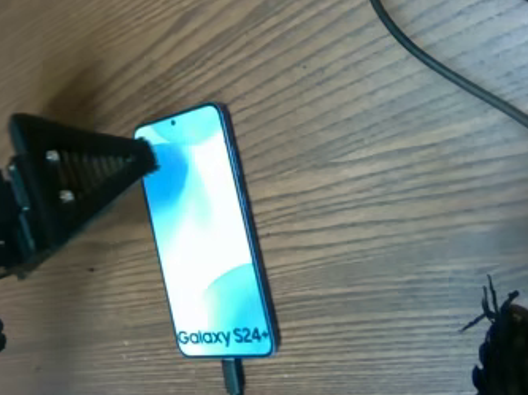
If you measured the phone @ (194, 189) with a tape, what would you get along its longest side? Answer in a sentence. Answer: The length of the phone @ (194, 189) is about 158mm.
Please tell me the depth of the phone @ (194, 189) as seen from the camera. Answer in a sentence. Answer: The z-distance from the camera to the phone @ (194, 189) is 332mm.
